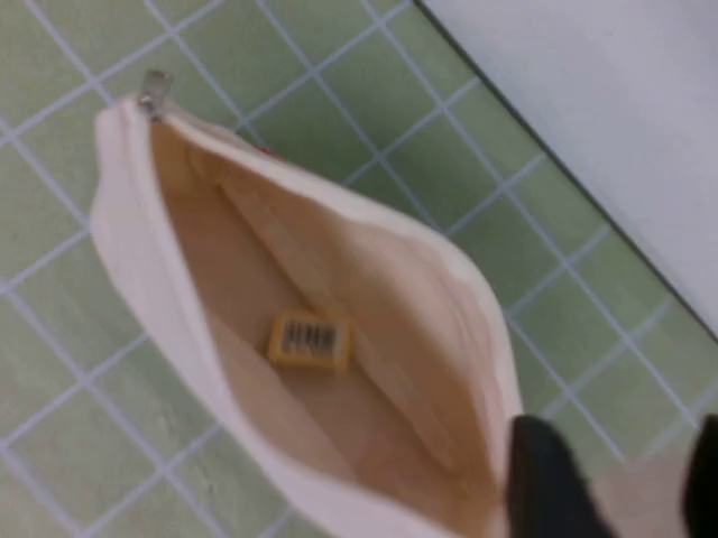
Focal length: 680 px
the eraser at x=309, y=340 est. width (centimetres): 2.4
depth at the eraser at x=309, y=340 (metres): 0.295
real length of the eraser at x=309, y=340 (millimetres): 36
